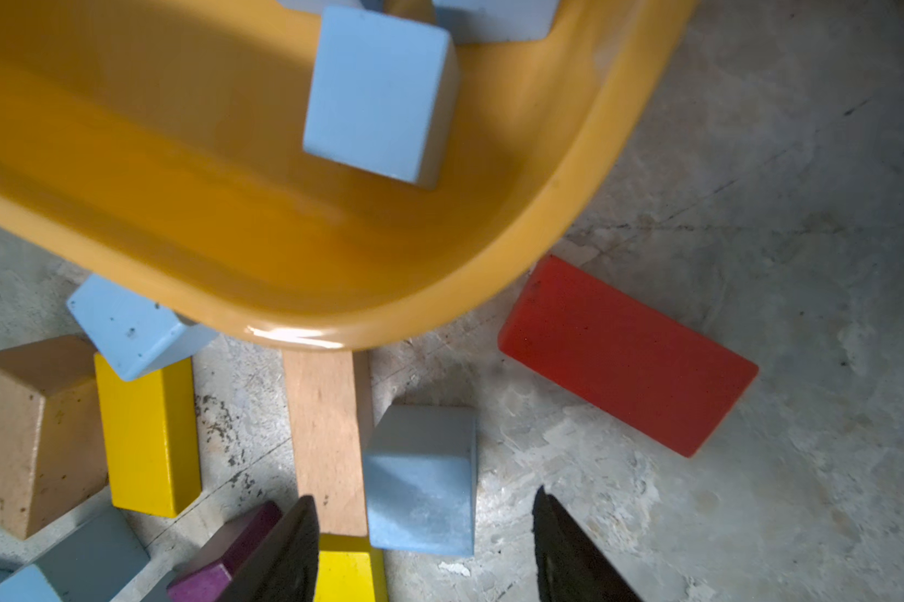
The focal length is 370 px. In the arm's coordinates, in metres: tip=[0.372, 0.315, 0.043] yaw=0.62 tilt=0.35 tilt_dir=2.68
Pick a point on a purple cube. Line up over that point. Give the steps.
Purple cube: at (206, 577)
Spot straight below the gripper: (423, 499)
Gap right in the picture ≈ -0.072 m
Gap up in the picture ≈ -0.037 m
Picture right, in the arm's axes = (cos(yaw), sin(yaw)) = (cos(0.62), sin(0.62)) = (0.814, 0.581)
Picture up, in the arm's axes = (-sin(yaw), cos(yaw)) = (-0.581, 0.814)
Move = gap right × picture right + gap up × picture up = -0.072 × (0.814, 0.581) + (-0.037) × (-0.581, 0.814) = (-0.037, -0.072) m
Target = tip + move = (0.372, 0.315) + (-0.037, -0.072) = (0.335, 0.243) m
Length of the move = √((-0.037)² + (-0.072)²) = 0.081 m
Lined up before the move (within 0.02 m)? 0.081 ≥ 0.02, so no
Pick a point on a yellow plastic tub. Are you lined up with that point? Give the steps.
Yellow plastic tub: at (97, 111)
Spot straight below the gripper: (423, 499)
Gap right in the picture ≈ -0.117 m
Gap up in the picture ≈ 0.105 m
Picture right, in the arm's axes = (cos(yaw), sin(yaw)) = (cos(0.62), sin(0.62)) = (0.814, 0.581)
Picture up, in the arm's axes = (-sin(yaw), cos(yaw)) = (-0.581, 0.814)
Move = gap right × picture right + gap up × picture up = -0.117 × (0.814, 0.581) + 0.105 × (-0.581, 0.814) = (-0.156, 0.017) m
Target = tip + move = (0.372, 0.315) + (-0.156, 0.017) = (0.216, 0.332) m
Length of the move = √((-0.156)² + 0.017²) = 0.157 m
Lined up (within 0.02 m)? 0.157 ≥ 0.02, so no
